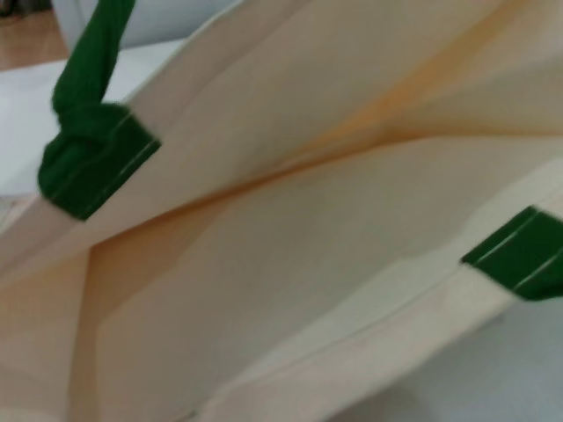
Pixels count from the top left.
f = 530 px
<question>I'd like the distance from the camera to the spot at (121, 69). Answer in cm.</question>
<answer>61.6 centimeters</answer>
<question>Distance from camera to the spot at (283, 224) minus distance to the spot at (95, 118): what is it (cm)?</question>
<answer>13.3 centimeters</answer>
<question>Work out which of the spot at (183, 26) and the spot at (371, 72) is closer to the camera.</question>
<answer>the spot at (371, 72)</answer>
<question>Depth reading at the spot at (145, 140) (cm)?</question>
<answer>17.9 centimeters</answer>
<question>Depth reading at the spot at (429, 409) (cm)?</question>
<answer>24.4 centimeters</answer>
